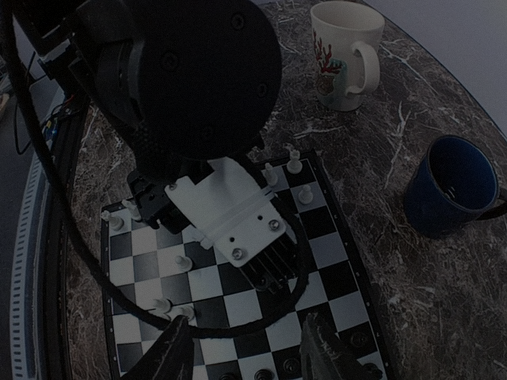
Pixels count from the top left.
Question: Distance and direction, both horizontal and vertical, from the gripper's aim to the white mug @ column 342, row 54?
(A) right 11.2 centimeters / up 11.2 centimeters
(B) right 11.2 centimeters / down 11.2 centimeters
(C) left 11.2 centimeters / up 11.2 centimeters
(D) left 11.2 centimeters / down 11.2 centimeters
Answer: A

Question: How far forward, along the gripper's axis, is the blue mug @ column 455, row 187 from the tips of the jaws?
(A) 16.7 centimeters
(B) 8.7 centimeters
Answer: A

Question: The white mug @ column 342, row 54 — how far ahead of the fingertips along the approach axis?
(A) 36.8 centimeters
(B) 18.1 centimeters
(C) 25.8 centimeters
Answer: C

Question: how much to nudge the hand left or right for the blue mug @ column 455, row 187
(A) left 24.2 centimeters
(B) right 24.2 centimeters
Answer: B

